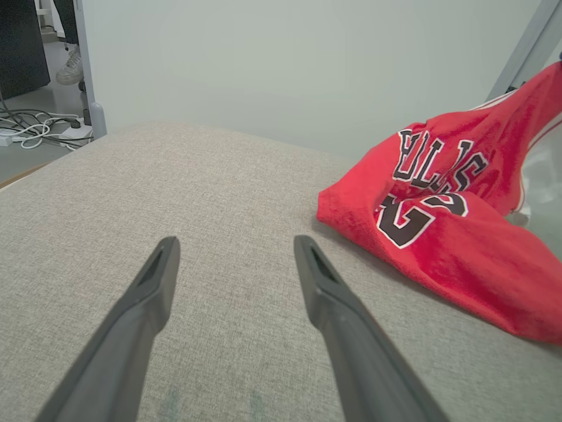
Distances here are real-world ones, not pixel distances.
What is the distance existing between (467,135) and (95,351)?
0.36 metres

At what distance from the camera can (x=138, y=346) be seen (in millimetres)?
65

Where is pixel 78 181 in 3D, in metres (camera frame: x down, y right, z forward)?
(-0.030, -0.213, 0.281)

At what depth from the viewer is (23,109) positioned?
1172 millimetres

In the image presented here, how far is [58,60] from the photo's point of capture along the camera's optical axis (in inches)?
65.66

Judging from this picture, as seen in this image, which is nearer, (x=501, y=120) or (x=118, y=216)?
(x=118, y=216)

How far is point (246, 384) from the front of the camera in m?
0.17

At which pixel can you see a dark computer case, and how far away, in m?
[3,47], 1.042 m

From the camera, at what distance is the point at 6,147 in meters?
0.95

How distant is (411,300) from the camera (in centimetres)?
23.4

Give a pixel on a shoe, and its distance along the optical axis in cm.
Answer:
(71, 67), 131.6 cm

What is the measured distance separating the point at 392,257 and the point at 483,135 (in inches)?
6.72

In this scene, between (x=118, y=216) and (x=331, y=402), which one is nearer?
(x=331, y=402)

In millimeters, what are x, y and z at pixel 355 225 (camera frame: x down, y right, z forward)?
(13, 62, 256)

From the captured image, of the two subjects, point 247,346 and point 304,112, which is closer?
point 247,346

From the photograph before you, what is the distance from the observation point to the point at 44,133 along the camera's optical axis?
1037 mm

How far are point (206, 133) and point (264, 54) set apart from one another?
0.32 m

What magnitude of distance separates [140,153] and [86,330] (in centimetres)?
23.9

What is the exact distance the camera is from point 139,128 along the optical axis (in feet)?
1.41
